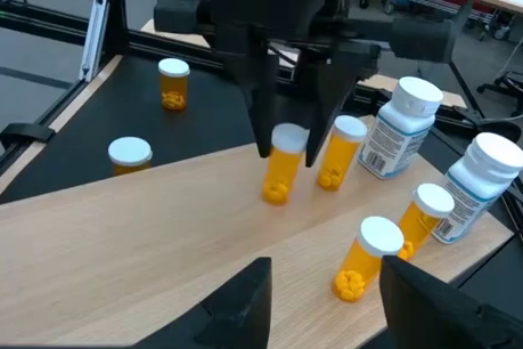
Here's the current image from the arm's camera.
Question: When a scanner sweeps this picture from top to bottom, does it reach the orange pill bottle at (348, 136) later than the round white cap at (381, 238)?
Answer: no

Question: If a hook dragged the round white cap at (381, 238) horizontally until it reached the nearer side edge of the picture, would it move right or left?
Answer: right

